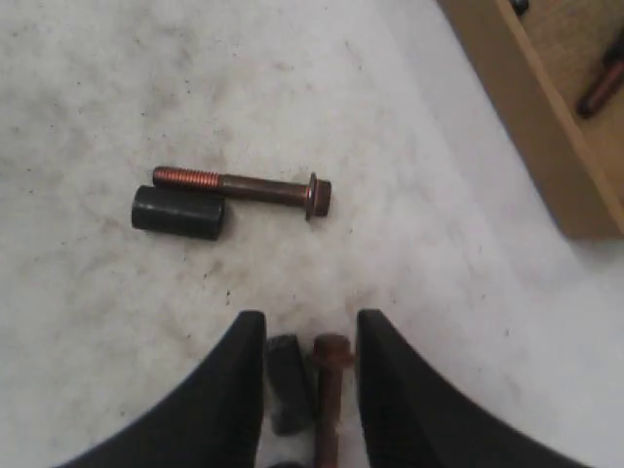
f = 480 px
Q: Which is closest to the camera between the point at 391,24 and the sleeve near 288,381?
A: the sleeve near 288,381
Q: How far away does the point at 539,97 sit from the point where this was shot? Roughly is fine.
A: 19 centimetres
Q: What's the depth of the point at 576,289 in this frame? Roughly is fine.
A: 22 centimetres
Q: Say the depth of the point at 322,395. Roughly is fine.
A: 20 centimetres
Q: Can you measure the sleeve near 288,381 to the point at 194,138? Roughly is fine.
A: 11 centimetres
